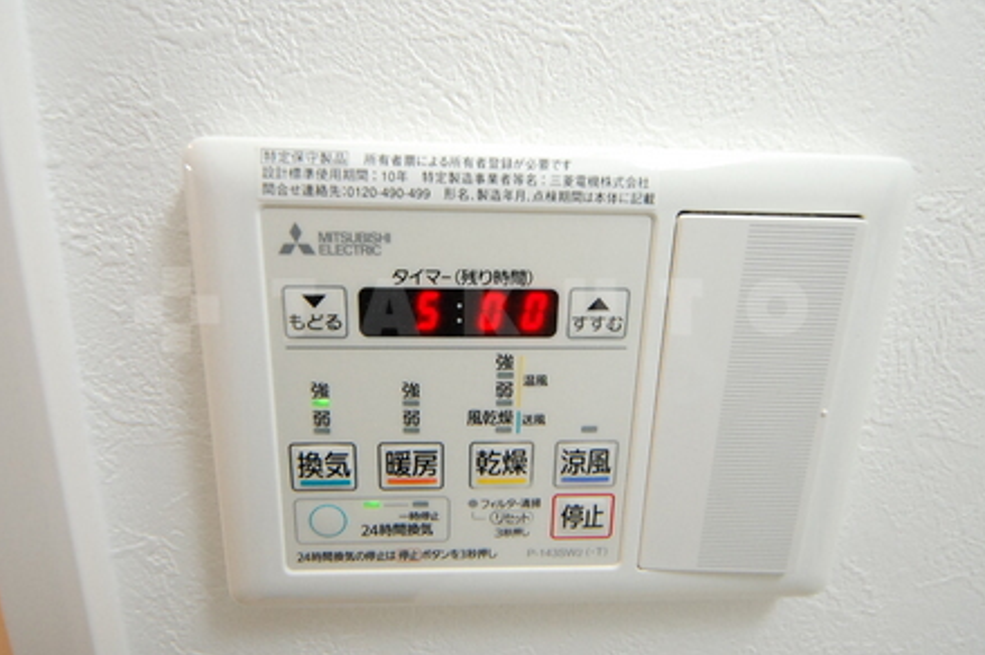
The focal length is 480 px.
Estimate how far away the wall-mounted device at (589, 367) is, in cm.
12.6
